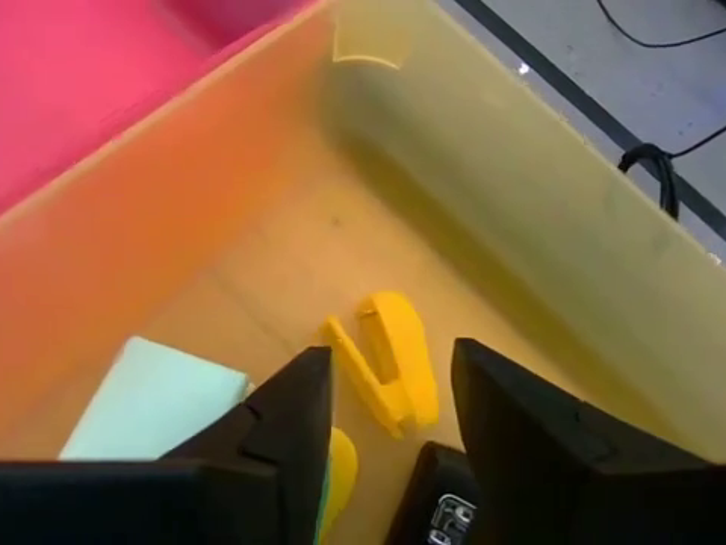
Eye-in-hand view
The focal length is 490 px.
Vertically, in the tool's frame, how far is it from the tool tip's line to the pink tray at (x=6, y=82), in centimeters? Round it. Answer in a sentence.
For the arm to point straight at the pink tray at (x=6, y=82), its up/down shift in the gripper's own frame is 6 cm up.
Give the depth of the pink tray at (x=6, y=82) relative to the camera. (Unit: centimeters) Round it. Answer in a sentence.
The camera's distance to the pink tray at (x=6, y=82) comes out to 16 cm.
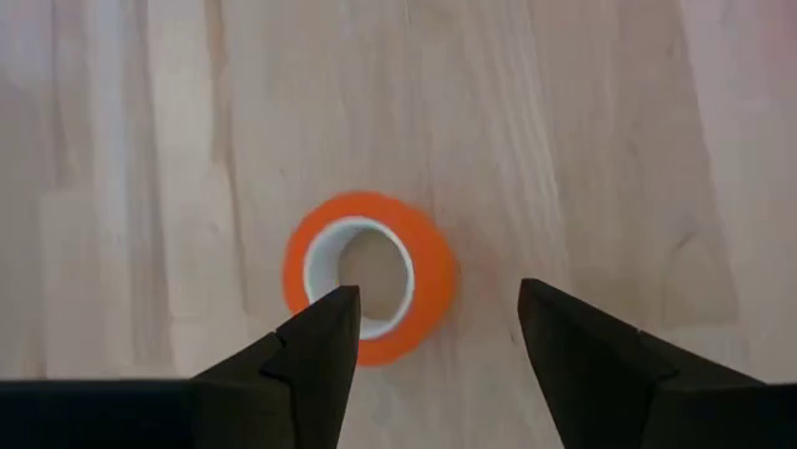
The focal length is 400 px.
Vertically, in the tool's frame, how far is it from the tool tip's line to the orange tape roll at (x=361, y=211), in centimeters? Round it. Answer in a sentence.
For the arm to point straight at the orange tape roll at (x=361, y=211), its up/down shift in the gripper's own frame is 1 cm up.
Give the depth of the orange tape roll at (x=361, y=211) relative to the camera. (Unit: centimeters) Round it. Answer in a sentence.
The camera's distance to the orange tape roll at (x=361, y=211) comes out to 15 cm.
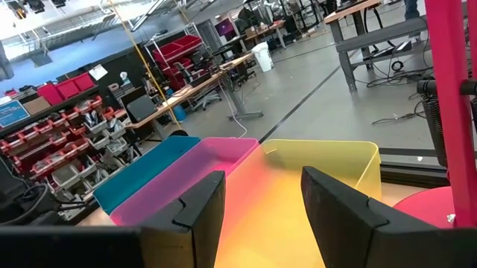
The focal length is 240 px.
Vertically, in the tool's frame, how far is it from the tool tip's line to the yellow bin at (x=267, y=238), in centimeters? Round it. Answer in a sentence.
For the arm to point straight at the yellow bin at (x=267, y=238), its up/down shift in the gripper's own frame is 19 cm down.
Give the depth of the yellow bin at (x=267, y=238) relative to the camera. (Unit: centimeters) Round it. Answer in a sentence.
The camera's distance to the yellow bin at (x=267, y=238) comes out to 32 cm.
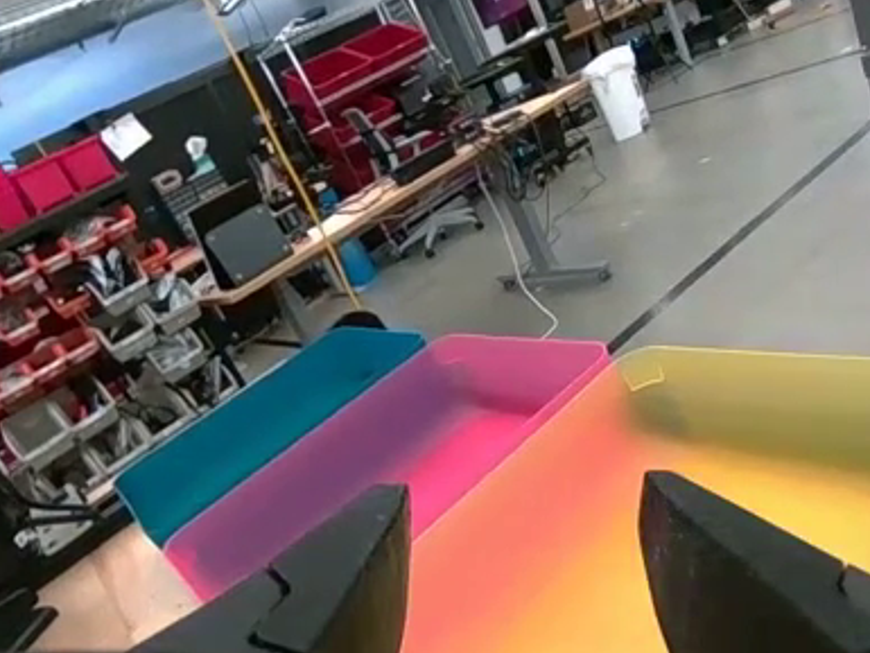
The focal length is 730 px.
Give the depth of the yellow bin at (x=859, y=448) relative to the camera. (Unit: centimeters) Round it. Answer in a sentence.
The camera's distance to the yellow bin at (x=859, y=448) comes out to 33 cm.
